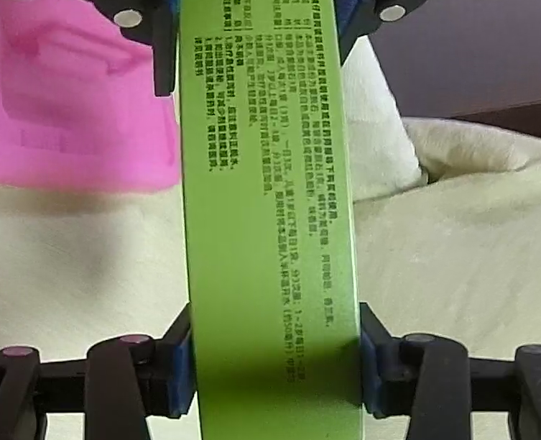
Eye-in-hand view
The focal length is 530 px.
how far behind pixel (539, 374), depth-wise, is pixel (90, 103)? Roughly is fine. 11 in
how far between pixel (239, 343) and pixel (330, 246)
Roughly is fine. 1 in
checking depth order, pixel (113, 130) or pixel (330, 246) nearer the camera? pixel (330, 246)
What's the straight distance from pixel (37, 59) over to pixel (90, 103)? Roughly is fine. 2 in
Estimate depth: pixel (37, 59). Roughly is fine. 12 in
How far does pixel (239, 343) lie from the point of view of this shot? Roughly is fine. 4 in
What is the depth value of pixel (376, 68)? Roughly is fine. 21 in
